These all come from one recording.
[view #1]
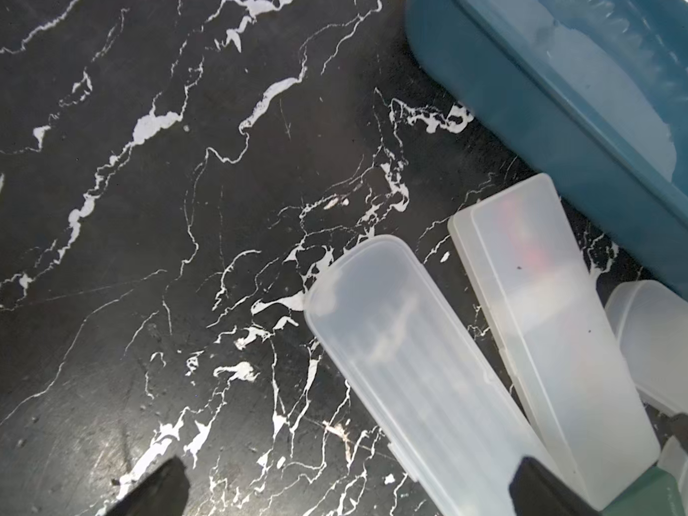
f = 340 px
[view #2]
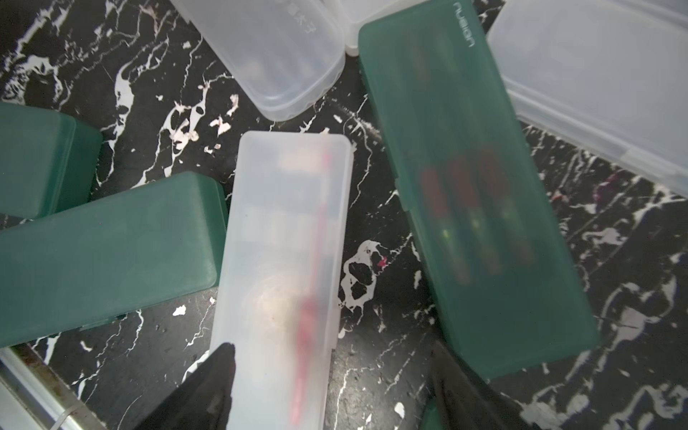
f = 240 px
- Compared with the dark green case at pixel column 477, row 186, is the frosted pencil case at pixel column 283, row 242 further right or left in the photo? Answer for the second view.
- Left.
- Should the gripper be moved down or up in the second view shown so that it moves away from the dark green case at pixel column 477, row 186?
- Down.
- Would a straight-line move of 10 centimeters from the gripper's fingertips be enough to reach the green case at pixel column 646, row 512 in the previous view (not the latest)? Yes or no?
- No.
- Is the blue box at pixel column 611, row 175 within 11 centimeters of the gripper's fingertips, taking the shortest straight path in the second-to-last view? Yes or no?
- No.
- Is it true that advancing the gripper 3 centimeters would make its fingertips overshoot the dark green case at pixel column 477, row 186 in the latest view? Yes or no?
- No.
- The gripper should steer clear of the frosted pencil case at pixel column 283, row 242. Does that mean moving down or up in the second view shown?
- Down.
